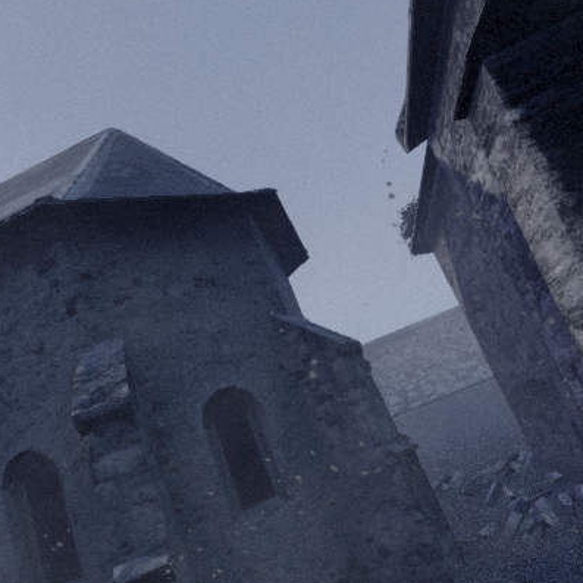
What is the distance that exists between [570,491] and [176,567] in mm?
8597

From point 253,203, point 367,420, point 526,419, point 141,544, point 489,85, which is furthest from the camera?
point 526,419

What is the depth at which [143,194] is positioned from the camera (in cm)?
856

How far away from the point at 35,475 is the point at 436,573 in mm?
5933

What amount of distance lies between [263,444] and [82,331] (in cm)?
324

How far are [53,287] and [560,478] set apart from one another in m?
11.1

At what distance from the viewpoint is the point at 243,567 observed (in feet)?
20.3

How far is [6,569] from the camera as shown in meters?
6.13

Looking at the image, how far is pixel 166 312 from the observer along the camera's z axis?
7.51 meters

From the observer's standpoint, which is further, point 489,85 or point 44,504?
point 44,504

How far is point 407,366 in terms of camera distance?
3448cm

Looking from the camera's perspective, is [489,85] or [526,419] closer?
[489,85]

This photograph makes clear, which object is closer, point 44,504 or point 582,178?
point 582,178

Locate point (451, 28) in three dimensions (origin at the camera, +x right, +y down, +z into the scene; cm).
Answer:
(191, -310, 592)

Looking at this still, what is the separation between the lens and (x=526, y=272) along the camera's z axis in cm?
648

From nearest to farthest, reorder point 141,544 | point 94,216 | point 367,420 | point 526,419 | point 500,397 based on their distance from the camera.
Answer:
point 141,544 → point 367,420 → point 94,216 → point 526,419 → point 500,397

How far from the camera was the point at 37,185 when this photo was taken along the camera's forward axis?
9.78m

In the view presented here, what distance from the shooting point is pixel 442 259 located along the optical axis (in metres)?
13.3

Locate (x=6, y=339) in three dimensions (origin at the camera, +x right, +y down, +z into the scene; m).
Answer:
(-4.33, 0.76, 7.07)

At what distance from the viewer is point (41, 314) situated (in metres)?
7.06

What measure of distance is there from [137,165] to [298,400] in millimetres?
5946

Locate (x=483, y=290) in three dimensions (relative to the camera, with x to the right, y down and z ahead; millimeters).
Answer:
(4386, 13, 10786)

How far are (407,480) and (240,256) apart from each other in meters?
4.73
